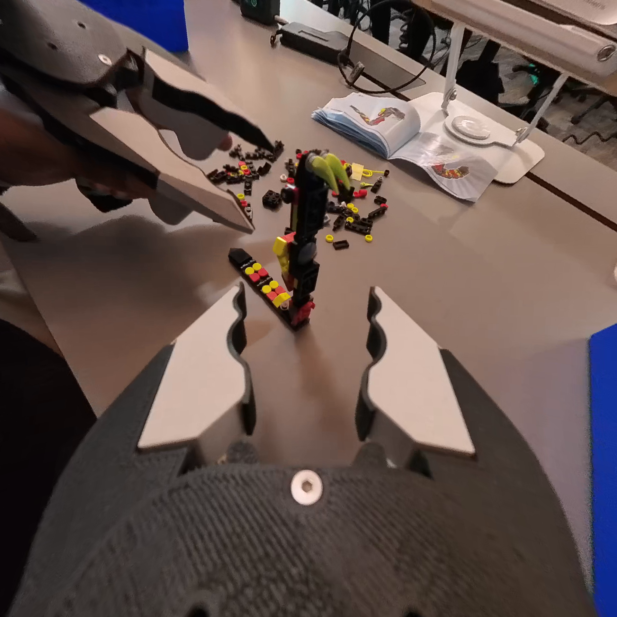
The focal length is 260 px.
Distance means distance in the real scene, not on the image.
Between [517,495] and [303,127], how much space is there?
1.452 ft

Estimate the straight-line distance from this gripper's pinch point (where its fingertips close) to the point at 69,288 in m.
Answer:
0.202

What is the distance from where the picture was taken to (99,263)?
225 mm

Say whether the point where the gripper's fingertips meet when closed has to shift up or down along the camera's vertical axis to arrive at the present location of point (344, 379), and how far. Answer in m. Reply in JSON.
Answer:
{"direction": "down", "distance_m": 0.071}

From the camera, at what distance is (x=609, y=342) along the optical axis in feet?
0.761

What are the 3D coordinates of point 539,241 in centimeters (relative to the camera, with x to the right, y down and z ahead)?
(28.6, -8.3, 32.1)

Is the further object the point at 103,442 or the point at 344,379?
the point at 344,379

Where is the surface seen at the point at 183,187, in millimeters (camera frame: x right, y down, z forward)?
(-77, -74, 158)

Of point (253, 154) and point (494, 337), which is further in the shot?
point (253, 154)

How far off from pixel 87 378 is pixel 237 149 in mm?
291

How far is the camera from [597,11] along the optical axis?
0.790 feet

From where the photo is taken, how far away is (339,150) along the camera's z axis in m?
0.359

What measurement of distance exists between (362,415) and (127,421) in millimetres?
64

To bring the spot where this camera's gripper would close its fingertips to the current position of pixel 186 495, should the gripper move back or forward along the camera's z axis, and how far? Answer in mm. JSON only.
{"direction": "back", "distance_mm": 104}

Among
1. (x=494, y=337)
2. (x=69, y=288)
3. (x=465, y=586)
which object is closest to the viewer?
(x=465, y=586)

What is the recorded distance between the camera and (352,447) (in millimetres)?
183

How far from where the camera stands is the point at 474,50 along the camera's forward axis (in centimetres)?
165.5

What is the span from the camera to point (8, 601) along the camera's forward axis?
0.128 meters

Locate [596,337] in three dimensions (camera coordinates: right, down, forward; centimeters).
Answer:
(27.5, 2.8, 24.8)

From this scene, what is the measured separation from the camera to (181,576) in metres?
0.040

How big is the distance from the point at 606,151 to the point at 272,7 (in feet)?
10.023

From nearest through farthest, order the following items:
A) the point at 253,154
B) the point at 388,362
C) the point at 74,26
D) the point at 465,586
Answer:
the point at 465,586 → the point at 388,362 → the point at 74,26 → the point at 253,154

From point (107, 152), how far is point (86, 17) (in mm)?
88

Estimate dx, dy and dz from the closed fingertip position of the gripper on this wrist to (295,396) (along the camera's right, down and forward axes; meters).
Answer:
(-0.010, 0.080, 0.041)

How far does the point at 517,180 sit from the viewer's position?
0.375 metres

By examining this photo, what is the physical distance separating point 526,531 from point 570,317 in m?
0.322

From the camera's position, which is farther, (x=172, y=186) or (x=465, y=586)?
(x=172, y=186)
